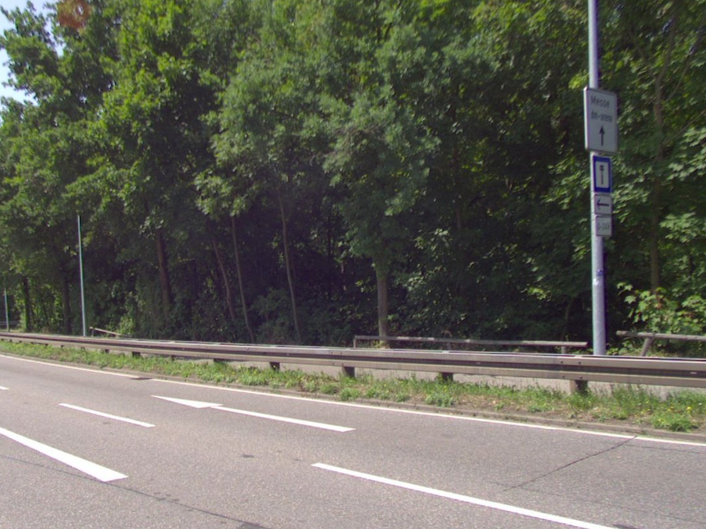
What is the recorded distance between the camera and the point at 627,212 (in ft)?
41.9

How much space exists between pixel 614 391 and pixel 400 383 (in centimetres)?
307

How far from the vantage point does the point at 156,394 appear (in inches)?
461

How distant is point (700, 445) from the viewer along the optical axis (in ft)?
23.7

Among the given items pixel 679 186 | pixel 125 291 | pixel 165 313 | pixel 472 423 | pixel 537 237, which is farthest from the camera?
pixel 125 291

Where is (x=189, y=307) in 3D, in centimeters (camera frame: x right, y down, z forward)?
(-605, 153, 2328)

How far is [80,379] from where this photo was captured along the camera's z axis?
14639 millimetres

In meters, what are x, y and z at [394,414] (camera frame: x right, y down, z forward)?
(0.57, 2.09, 9.35)

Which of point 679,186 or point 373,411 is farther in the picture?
point 679,186

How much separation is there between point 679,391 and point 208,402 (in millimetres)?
6667

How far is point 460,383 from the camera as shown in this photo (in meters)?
9.86

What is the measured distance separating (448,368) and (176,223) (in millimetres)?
9739

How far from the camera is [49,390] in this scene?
12.3m

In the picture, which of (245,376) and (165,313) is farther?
(165,313)

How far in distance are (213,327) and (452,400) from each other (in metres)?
11.9

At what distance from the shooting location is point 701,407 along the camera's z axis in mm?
8103

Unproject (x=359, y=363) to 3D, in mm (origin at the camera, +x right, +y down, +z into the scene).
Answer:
(89, 1651, 11140)

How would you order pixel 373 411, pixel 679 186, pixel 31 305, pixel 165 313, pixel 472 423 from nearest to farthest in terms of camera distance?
1. pixel 472 423
2. pixel 373 411
3. pixel 679 186
4. pixel 165 313
5. pixel 31 305

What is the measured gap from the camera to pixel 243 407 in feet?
32.9

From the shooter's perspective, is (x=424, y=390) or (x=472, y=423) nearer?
(x=472, y=423)

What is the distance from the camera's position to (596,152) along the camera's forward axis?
1394 centimetres

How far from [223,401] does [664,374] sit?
636 centimetres

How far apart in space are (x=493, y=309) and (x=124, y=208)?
10.8 m
